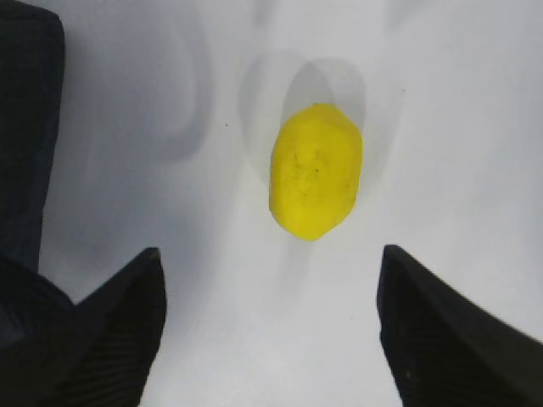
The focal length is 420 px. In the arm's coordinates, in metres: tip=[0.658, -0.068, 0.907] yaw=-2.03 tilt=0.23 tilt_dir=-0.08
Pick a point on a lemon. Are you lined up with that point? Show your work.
Lemon: at (316, 170)
Spot straight below the gripper: (280, 204)
Gap right in the picture ~ 0.017 m
Gap up in the picture ~ 0.018 m
Picture right, in the arm's axes = (cos(yaw), sin(yaw)) = (cos(-2.03), sin(-2.03)) = (-0.443, -0.896)
Picture up, in the arm's axes = (-sin(yaw), cos(yaw)) = (0.896, -0.443)
Move = gap right * picture right + gap up * picture up = 0.017 * (-0.443, -0.896) + 0.018 * (0.896, -0.443) = (0.009, -0.023) m
Target = tip + move = (0.658, -0.068) + (0.009, -0.023) = (0.667, -0.091) m
Length of the move = sqrt(0.009**2 + (-0.023)**2) = 0.025 m
Lined up (within 0.02 m)? 0.025 >= 0.02, so no
